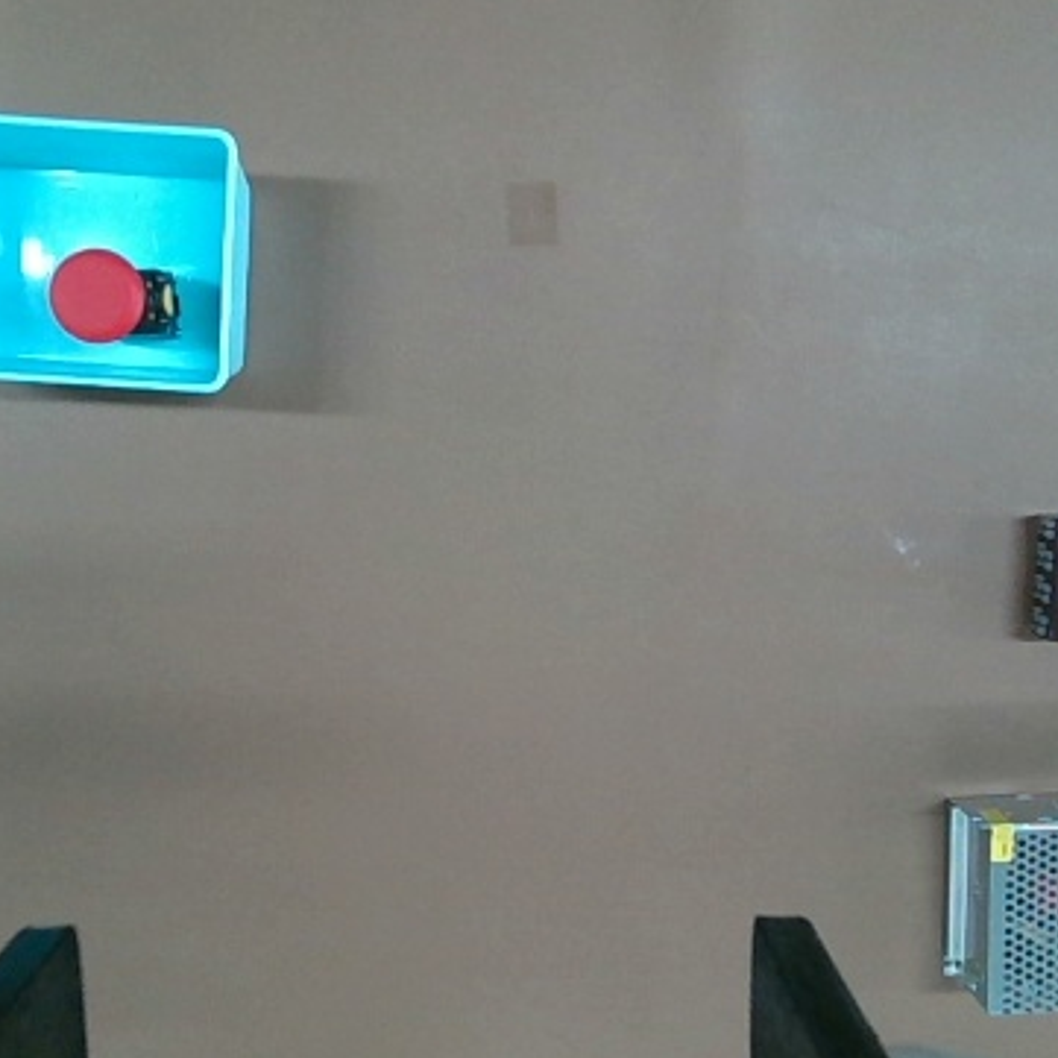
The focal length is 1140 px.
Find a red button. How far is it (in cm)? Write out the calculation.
Position in the image: (98, 294)
Edges: (51, 296), (145, 296)
Span in the image = 145 − 51 = 94 px
Real span ≈ 3.8 cm
Depth = focal length × real span / span in the image = 1140 × 3.8 / 94 = 46.1 cm
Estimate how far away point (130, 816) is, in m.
0.567
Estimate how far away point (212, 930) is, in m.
0.576
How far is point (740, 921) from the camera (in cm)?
58.5
